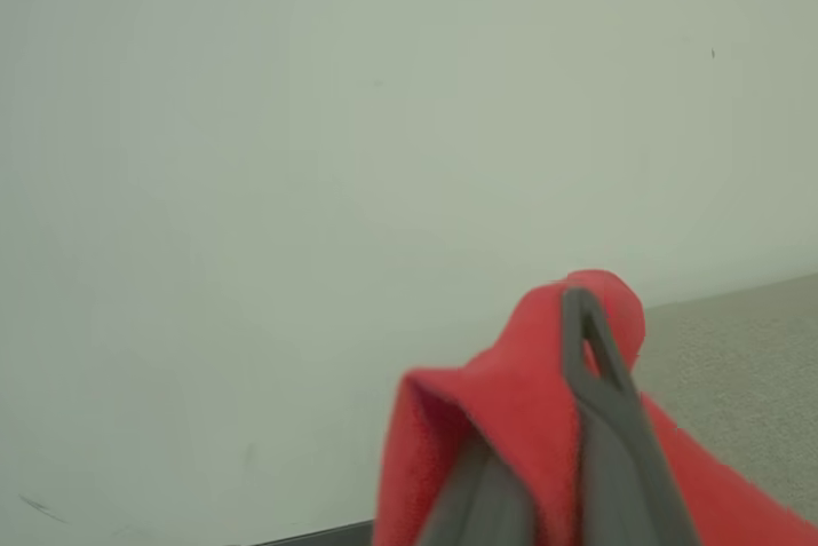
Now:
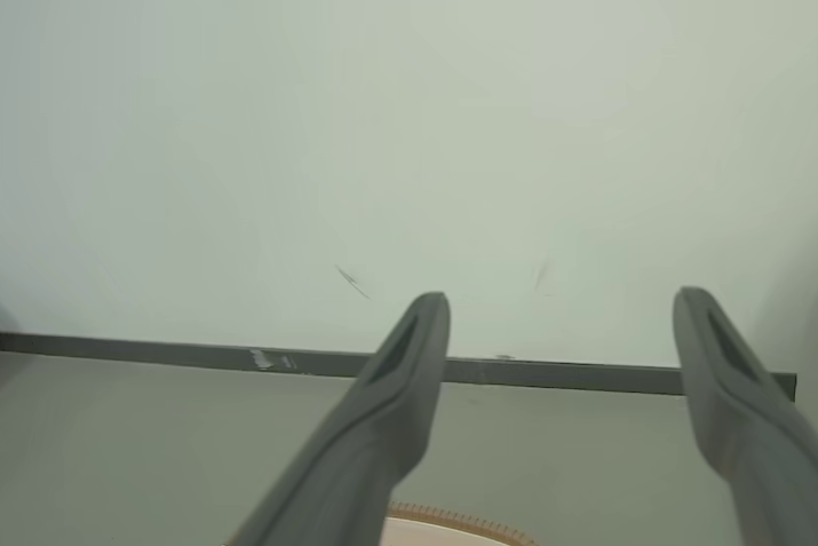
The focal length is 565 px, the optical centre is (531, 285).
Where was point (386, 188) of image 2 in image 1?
[58, 407]
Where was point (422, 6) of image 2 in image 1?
[62, 238]
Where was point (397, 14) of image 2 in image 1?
[37, 247]
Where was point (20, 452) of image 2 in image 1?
out of view
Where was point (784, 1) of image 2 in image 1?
[391, 206]
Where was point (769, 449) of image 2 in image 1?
on the gripper
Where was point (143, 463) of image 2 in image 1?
out of view
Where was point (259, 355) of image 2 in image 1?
out of view
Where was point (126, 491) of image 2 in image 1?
out of view
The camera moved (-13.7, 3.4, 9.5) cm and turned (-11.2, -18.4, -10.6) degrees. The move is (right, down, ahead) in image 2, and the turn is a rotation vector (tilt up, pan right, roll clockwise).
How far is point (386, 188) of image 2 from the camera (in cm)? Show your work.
In image 1: (58, 407)
Lens distortion: too large to triangulate
Estimated depth ≈ 63.4 cm
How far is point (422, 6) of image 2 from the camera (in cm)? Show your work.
In image 1: (62, 238)
Lens distortion: too large to triangulate
Estimated depth ≈ 51.3 cm
